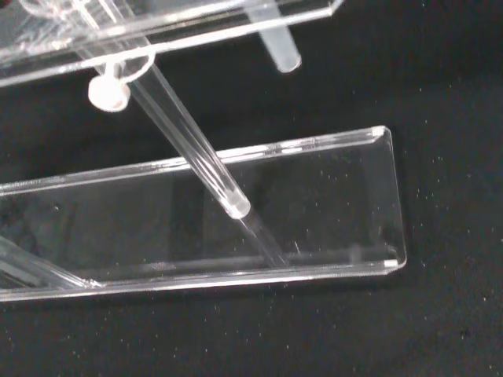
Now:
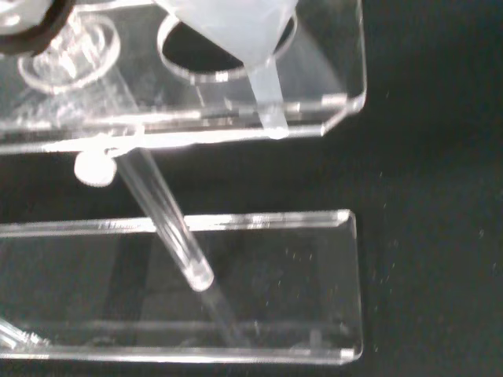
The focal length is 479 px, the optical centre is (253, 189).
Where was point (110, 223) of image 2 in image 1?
[147, 165]
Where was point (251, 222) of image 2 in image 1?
[283, 149]
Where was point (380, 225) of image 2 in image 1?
[418, 137]
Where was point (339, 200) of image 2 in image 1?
[375, 119]
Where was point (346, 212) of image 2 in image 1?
[381, 128]
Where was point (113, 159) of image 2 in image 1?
[126, 84]
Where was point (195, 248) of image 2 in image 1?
[227, 177]
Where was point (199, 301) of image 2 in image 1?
[238, 229]
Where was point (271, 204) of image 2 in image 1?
[303, 129]
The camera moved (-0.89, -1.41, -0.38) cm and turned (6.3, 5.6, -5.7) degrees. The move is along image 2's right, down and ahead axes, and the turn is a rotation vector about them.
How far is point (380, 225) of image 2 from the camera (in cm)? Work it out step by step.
Same point in image 1: (418, 137)
Lens distortion: small
With the camera's turn undone = (418, 137) rotated by (-6.3, -5.6, 5.7) degrees = (368, 204)
Disparity in y = 204 − 225 = -21 px
Pixels from centre = 204 − 189 = 15 px
Depth = (focal length × move down − pixels from centre × move ahead) / disparity = (479 × (-1.41) − 15 × (-0.38)) / (-21) = (-675.39 − (-5.7)) / (-21) = -669.69 / (-21) = 31.9 cm
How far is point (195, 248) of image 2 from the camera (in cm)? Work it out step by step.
Same point in image 1: (227, 177)
Lens distortion: small
With the camera's turn undone = (227, 177) rotated by (-6.3, -5.6, 5.7) degrees = (178, 225)
Disparity in y = 225 − 248 = -23 px
Pixels from centre = 225 − 189 = 36 px
Depth = (focal length × move down − pixels from centre × move ahead) / disparity = (479 × (-1.41) − 36 × (-0.38)) / (-23) = (-675.39 − (-13.68)) / (-23) = -661.71 / (-23) = 28.8 cm
